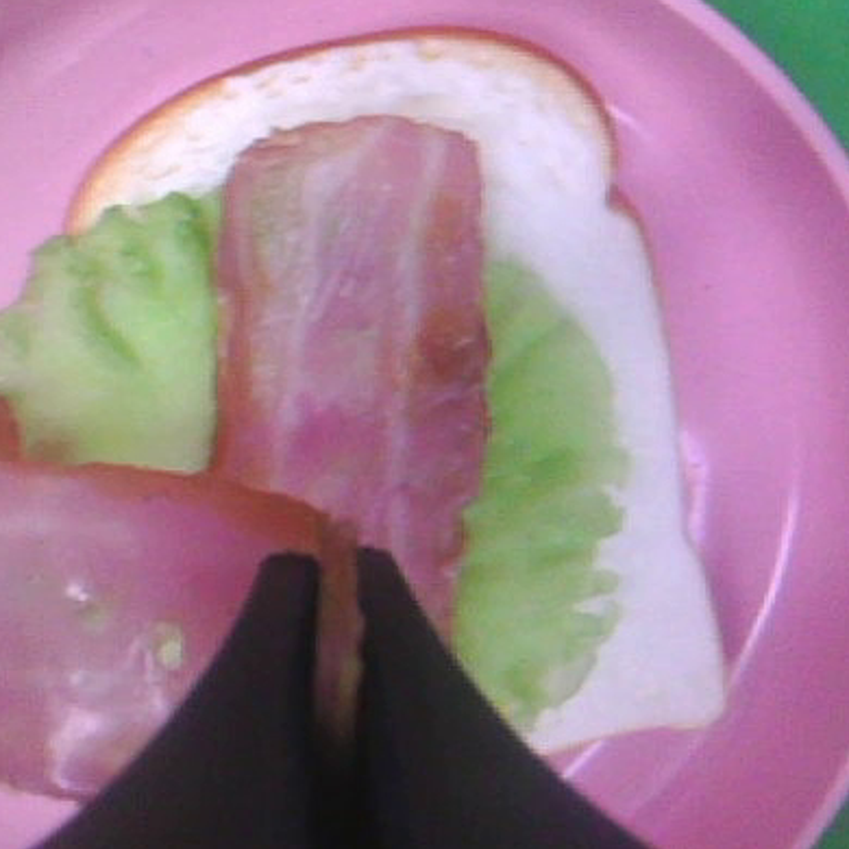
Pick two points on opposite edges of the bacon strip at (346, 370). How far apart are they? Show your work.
Physical span ≈ 4.2 cm
Edge pixels: (220, 368), (481, 373)
Span in the image = sqrt((481 - 220)^2 + (373 - 368)^2) = 261 px
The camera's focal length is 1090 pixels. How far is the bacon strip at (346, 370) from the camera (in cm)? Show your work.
Distance = focal length * physical span / span in the image = 1090 * 4.2 / 261 = 17.5 cm
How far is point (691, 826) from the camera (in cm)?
20.3
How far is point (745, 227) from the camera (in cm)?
18.5
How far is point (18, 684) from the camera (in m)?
0.142
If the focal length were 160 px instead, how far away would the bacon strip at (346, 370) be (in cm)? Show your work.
Distance = focal length * physical span / span in the image = 160 * 4.2 / 261 = 2.6 cm
